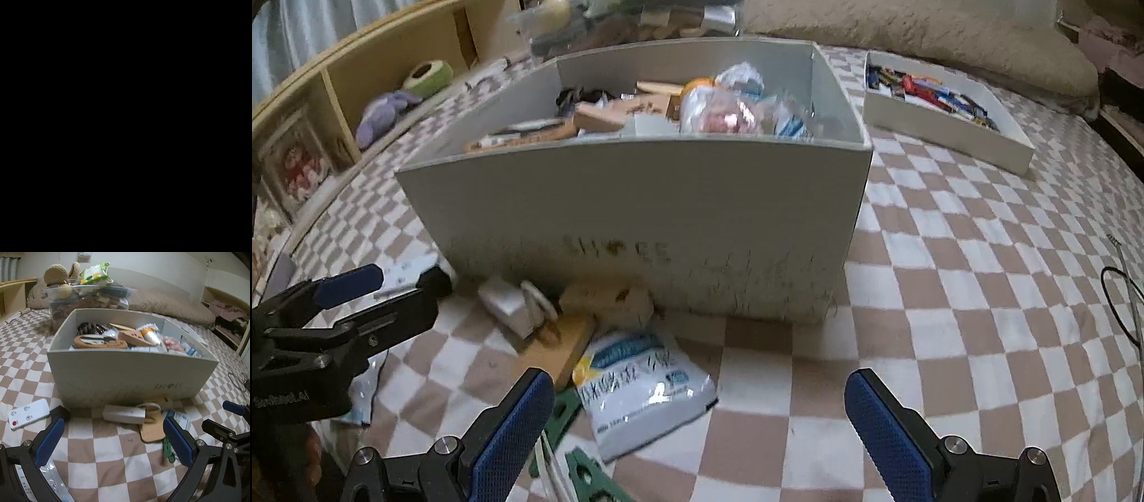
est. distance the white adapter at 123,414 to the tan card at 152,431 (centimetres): 5.6
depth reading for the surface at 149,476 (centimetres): 12.0
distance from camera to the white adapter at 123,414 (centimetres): 16.8
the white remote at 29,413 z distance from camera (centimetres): 14.2
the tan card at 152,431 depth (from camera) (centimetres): 17.1
